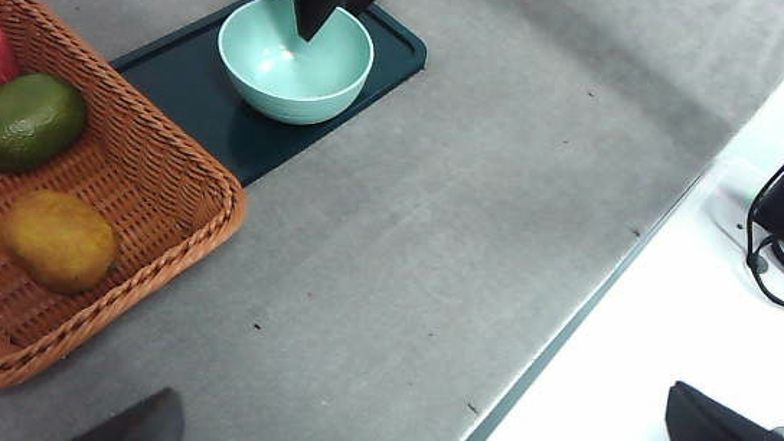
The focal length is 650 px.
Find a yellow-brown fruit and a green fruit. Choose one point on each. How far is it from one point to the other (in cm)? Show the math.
Yellow-brown fruit: pixel (58, 239), depth ~ 40.0 cm
Green fruit: pixel (25, 123), depth ~ 43.9 cm
Gap across the image ~ 9.0 cm
Depth gap = 43.9 - 40.0 = 3.9 cm
Straight-line distance = sqrt(gap across the image**2 + depth gap**2) = sqrt(9.0**2 + 3.9**2) = 9.8 cm
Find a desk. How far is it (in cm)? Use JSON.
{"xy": [433, 258], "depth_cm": 50.3}
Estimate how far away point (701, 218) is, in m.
0.572
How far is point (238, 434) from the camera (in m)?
0.408
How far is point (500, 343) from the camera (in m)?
0.474
